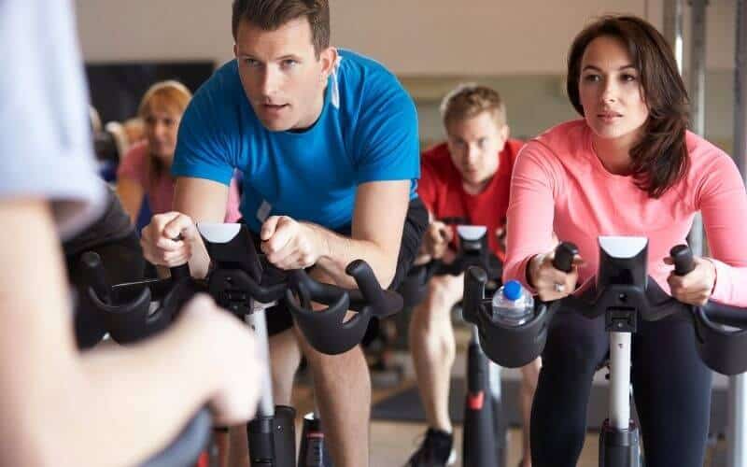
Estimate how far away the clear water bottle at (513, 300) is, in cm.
186.1
